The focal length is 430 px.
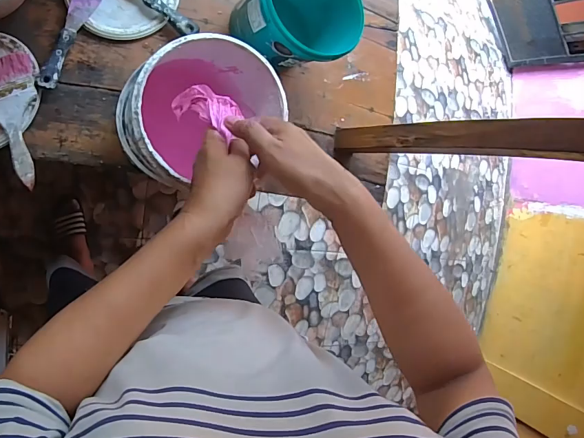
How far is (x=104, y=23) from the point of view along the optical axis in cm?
53.8

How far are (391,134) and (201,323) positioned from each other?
0.406 metres

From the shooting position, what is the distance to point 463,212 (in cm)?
210.0

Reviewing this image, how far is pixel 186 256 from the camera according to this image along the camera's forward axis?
35.9cm

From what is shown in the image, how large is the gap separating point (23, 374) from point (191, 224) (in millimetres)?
200

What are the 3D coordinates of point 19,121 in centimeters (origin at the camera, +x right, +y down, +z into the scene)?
(-36.4, -13.9, 48.0)

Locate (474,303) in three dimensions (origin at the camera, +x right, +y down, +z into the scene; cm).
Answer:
(109.1, 46.3, 227.4)

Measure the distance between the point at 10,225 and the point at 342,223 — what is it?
3.744 feet

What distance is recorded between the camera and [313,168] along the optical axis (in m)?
0.374

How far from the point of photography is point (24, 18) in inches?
19.07

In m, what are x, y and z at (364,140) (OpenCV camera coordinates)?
(0.123, -0.127, 0.685)

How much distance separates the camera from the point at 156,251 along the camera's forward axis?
34.6 cm

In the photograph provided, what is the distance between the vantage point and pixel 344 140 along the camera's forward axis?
745 millimetres

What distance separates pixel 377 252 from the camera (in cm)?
38.4

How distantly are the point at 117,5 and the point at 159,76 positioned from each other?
144 mm

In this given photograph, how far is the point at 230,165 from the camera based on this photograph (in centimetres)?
38.5

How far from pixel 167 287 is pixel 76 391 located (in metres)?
0.125

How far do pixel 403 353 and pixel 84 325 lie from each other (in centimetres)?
30.6
